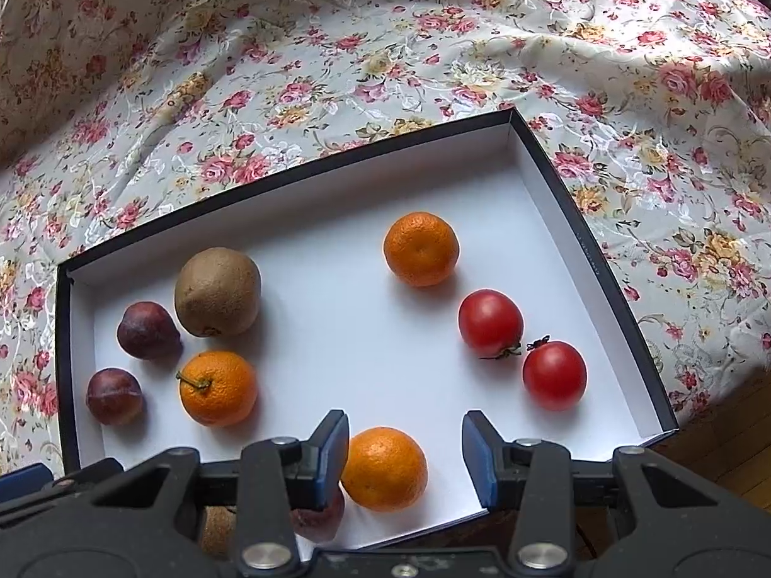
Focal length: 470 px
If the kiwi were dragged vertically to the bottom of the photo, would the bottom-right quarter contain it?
no

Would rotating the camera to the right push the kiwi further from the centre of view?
yes

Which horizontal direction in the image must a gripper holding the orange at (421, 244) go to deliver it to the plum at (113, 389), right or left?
left

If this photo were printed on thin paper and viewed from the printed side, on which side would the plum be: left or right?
left

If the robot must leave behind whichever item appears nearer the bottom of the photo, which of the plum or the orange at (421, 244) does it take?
the orange

